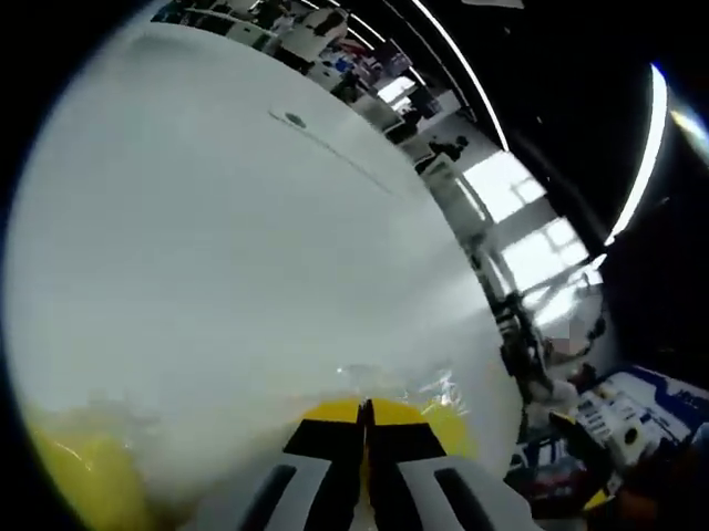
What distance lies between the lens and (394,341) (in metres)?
0.202

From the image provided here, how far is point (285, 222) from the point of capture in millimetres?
166

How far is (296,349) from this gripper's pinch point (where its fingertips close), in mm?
40

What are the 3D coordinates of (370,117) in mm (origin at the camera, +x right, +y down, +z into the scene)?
(46, -1836, 2065)

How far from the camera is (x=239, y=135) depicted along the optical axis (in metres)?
0.164

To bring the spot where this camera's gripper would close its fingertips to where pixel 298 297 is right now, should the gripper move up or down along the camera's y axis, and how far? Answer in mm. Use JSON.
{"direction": "up", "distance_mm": 44}

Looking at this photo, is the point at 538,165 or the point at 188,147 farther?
the point at 538,165

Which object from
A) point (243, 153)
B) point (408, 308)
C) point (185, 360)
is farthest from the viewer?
point (408, 308)

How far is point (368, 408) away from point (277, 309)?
0.075m

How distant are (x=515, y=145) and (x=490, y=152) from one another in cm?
75.0

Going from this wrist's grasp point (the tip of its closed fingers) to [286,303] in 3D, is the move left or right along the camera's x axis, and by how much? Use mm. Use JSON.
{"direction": "left", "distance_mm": 46}

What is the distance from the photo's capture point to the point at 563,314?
9.276ft

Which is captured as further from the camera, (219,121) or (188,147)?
(219,121)

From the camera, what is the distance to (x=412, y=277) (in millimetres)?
295

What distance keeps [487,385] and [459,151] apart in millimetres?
3305

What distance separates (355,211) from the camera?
261 millimetres

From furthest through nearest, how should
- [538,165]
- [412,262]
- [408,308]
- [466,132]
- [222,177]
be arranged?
1. [466,132]
2. [538,165]
3. [412,262]
4. [408,308]
5. [222,177]

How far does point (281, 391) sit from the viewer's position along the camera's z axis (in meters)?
0.107

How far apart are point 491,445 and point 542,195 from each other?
4.924 meters

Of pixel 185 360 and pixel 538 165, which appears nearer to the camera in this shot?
pixel 185 360

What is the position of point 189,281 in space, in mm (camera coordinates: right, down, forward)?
(-88, -3, 93)

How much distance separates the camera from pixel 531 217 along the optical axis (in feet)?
11.514

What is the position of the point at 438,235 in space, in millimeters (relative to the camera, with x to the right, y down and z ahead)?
(175, -126, 546)

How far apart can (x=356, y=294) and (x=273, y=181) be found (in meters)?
0.121

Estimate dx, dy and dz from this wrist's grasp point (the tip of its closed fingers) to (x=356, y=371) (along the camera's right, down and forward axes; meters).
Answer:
(-0.004, 0.006, 0.026)

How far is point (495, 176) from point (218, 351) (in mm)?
5335

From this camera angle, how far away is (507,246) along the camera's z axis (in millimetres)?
3767
